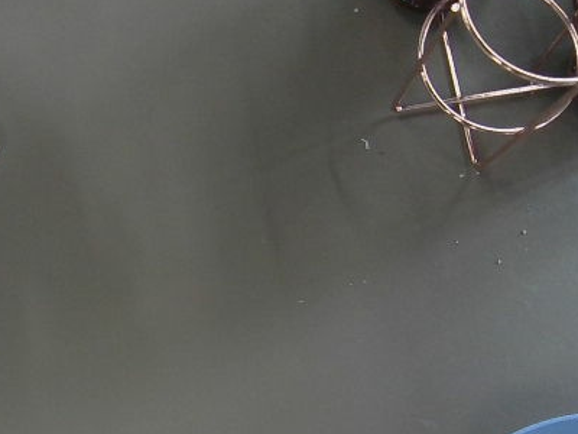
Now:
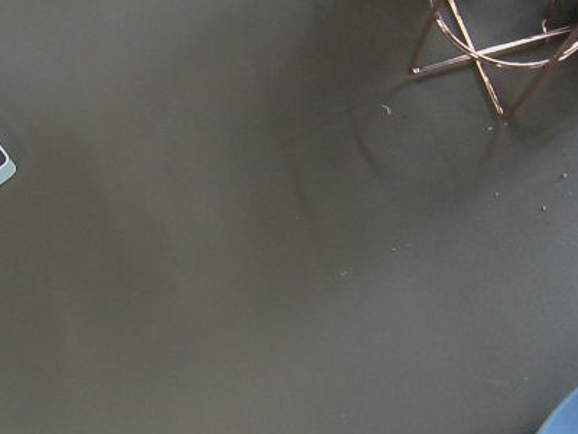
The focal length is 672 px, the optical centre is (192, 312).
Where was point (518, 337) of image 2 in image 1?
[453, 383]
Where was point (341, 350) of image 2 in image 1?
[287, 375]
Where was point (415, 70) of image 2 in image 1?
[398, 108]
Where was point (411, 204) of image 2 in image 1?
[374, 242]
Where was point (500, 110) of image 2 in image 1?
[474, 160]
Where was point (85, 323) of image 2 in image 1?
[49, 319]
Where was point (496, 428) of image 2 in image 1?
out of view
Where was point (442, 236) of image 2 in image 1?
[399, 277]
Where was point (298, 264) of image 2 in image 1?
[258, 287]
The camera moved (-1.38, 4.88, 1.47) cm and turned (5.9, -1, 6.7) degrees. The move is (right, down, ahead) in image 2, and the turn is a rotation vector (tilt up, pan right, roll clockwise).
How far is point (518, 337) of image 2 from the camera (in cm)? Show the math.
Same point in image 1: (453, 383)
Lens distortion: small
With the camera's turn undone = (453, 383) rotated by (-5.9, 1, -6.7) degrees = (481, 422)
Shift in y = 422 - 337 = 85 px
Pixels from centre = 422 - 312 = 110 px
Depth = (focal length * move down - pixels from centre * move ahead) / shift = (672 * 4.88 - 110 * 1.47) / 85 = (3279.36 - 161.7) / 85 = 3117.66 / 85 = 36.7 cm
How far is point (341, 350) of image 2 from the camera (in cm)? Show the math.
Same point in image 1: (287, 375)
Lens distortion: small
With the camera's turn undone = (287, 375) rotated by (-5.9, 1, -6.7) degrees = (311, 433)
Shift in y = 433 - 350 = 83 px
Pixels from centre = 433 - 312 = 121 px
Depth = (focal length * move down - pixels from centre * move ahead) / shift = (672 * 4.88 - 121 * 1.47) / 83 = (3279.36 - 177.87) / 83 = 3101.49 / 83 = 37.4 cm
